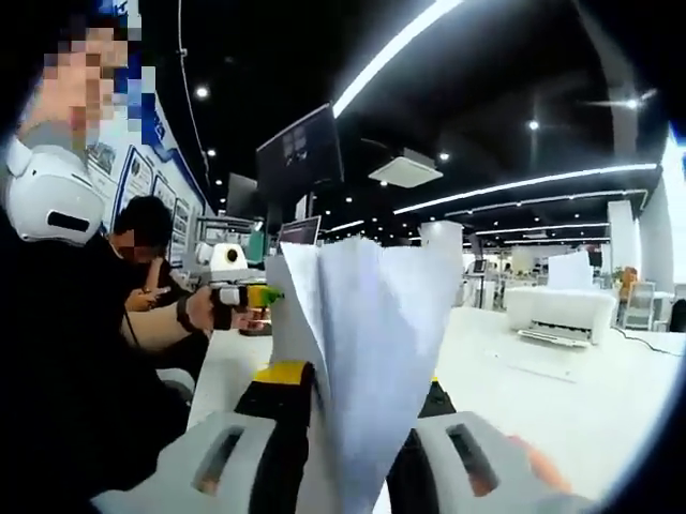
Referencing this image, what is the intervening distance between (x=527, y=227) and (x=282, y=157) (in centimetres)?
625.8

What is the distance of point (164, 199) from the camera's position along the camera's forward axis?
2309mm

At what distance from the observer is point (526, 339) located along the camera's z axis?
1.576 ft

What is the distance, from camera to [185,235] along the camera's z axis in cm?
358.7

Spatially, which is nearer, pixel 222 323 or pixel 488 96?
pixel 222 323

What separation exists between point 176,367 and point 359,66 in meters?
2.62

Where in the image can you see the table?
(557, 395)

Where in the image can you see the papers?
(371,320)

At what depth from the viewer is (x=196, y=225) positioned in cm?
425.2

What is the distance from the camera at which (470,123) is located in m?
2.25

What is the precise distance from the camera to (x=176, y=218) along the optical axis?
2.95 meters

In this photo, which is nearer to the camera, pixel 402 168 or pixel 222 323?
pixel 222 323

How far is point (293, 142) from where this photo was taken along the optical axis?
90.7 cm

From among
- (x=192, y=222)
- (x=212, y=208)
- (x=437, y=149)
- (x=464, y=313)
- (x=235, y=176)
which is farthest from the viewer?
(x=212, y=208)

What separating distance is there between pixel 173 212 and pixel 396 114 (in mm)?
3551

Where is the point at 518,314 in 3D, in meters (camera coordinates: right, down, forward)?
(0.592, 0.185, 0.581)

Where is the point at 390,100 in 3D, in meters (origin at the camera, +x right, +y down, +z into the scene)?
(0.555, -1.894, 2.140)

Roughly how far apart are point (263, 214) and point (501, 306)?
563.5cm

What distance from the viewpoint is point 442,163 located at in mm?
3420

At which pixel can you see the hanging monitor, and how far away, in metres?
(298, 155), 0.899 metres
